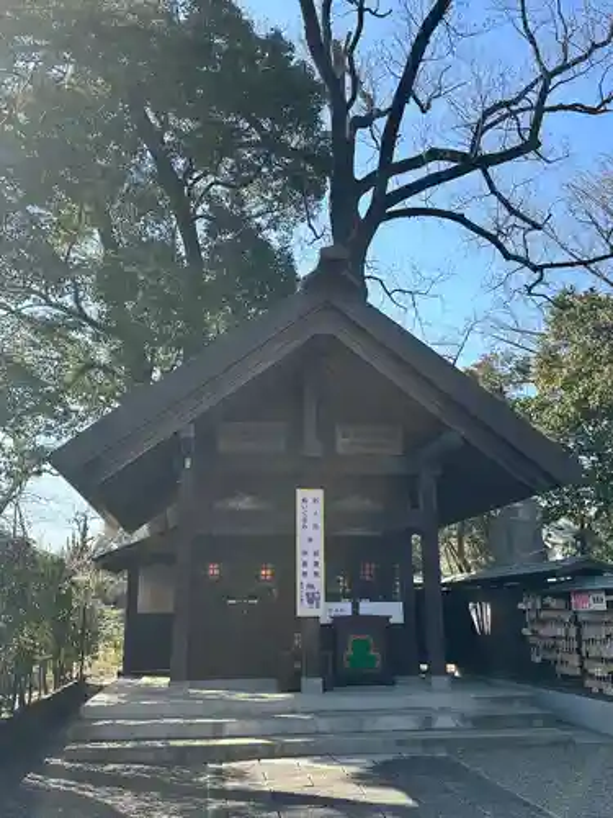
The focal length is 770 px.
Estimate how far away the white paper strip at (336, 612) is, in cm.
912.5
